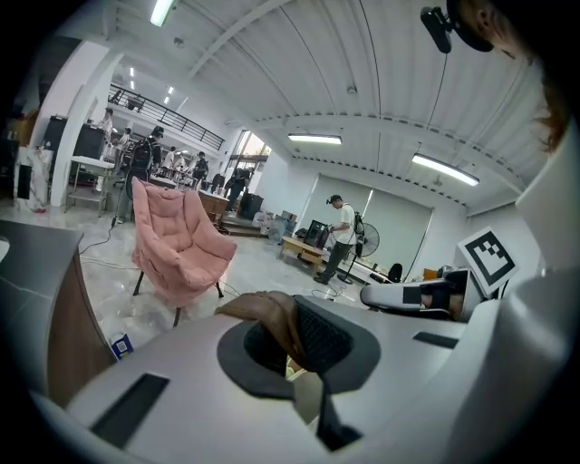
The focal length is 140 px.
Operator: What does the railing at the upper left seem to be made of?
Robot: Metal
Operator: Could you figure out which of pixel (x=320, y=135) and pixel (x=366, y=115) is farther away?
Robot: pixel (x=320, y=135)
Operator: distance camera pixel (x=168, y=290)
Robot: 0.59 metres
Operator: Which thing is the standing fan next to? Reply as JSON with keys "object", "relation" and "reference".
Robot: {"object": "standing fan", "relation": "next to", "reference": "person in a white shirt"}
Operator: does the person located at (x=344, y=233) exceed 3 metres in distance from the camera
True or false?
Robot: false
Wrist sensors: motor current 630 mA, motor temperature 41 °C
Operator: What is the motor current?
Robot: The motor current is 630 mA.
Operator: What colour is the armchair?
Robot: Pink
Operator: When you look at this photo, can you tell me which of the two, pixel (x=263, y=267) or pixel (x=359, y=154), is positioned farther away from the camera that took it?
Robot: pixel (x=359, y=154)
